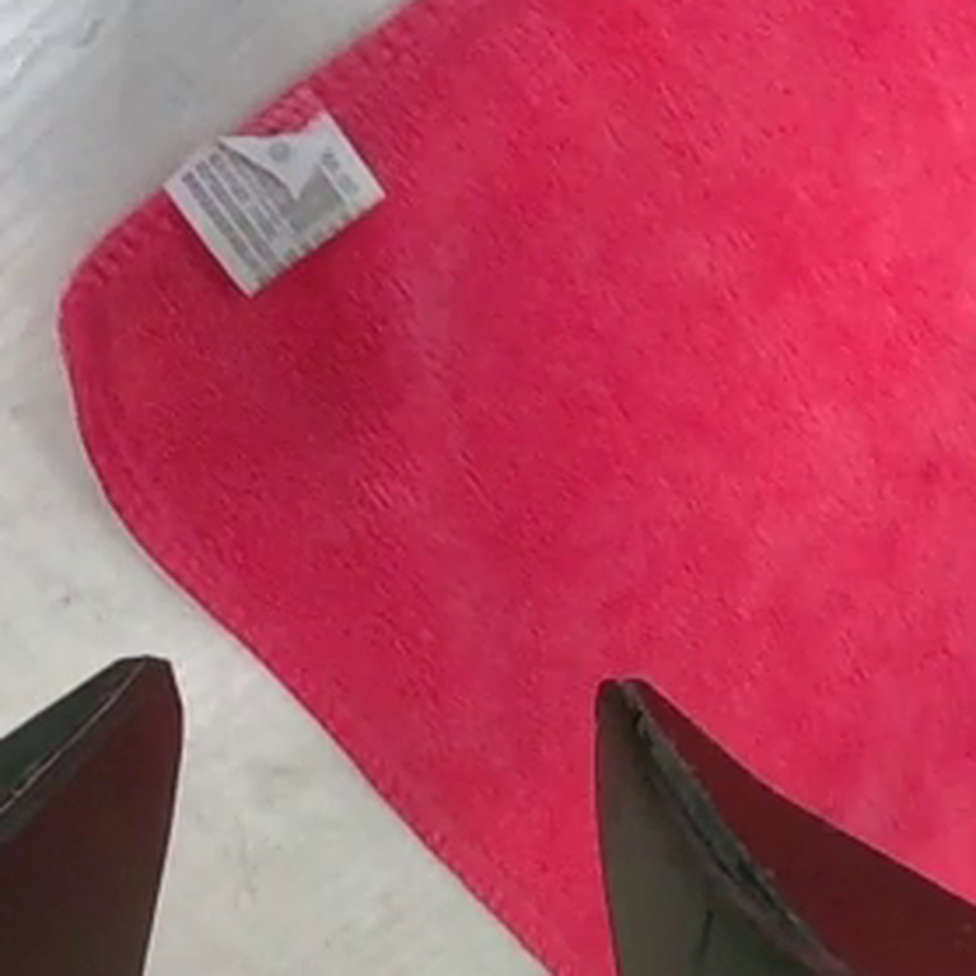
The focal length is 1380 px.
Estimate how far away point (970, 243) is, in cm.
22.0
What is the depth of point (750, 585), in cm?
23.7
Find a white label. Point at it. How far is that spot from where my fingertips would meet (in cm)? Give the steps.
Where the fingertips would meet: pixel (380, 702), depth ≈ 14.9 cm
White label: pixel (274, 201), depth ≈ 19.6 cm
Forward = object depth − fingertip depth = 19.6 − 14.9 = 4.7 cm
Right of the fingertips ≈ -1.7 cm
Down from the fingertips ≈ -6.6 cm
Distance = √(forward² + right² + down²) = √(4.7² + (-1.7)² + (-6.6)²) = 8.3 cm
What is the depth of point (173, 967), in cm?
24.9
